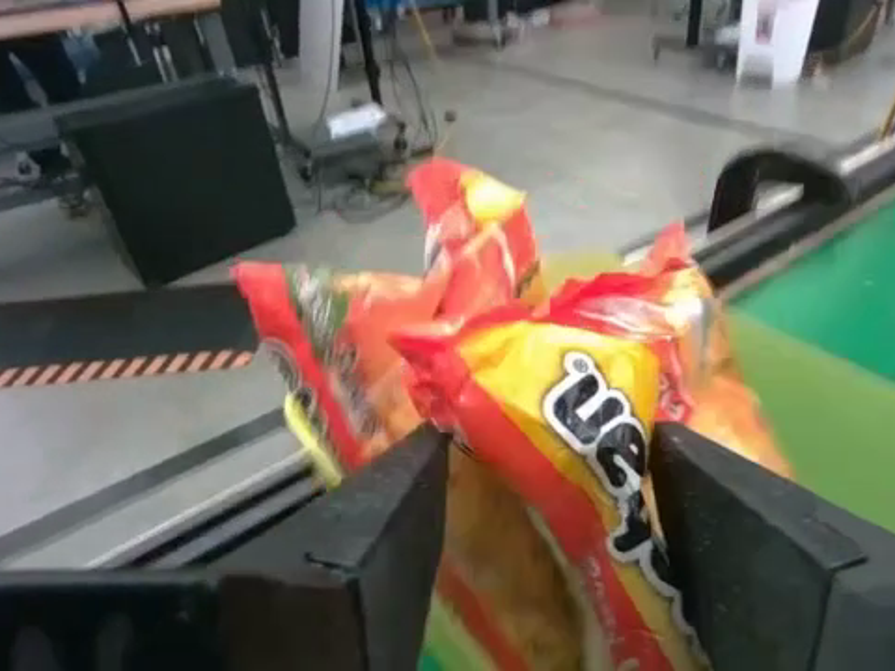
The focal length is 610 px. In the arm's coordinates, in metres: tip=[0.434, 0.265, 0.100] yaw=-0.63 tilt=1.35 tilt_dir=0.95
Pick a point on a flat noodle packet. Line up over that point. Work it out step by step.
Flat noodle packet: pixel (593, 448)
Spot straight below the gripper: (551, 446)
Gap right in the picture ≈ 0.006 m
Gap up in the picture ≈ -0.012 m
Picture right, in the arm's axes = (cos(yaw), sin(yaw)) = (cos(-0.63), sin(-0.63)) = (0.808, -0.589)
Picture up, in the arm's axes = (-sin(yaw), cos(yaw)) = (0.589, 0.808)
Move = gap right × picture right + gap up × picture up = 0.006 × (0.808, -0.589) + (-0.012) × (0.589, 0.808) = (-0.002, -0.013) m
Target = tip + move = (0.434, 0.265) + (-0.002, -0.013) = (0.432, 0.252) m
Length of the move = √((-0.002)² + (-0.013)²) = 0.013 m
Lined up before the move (within 0.02 m)? 0.013 < 0.02, so yes
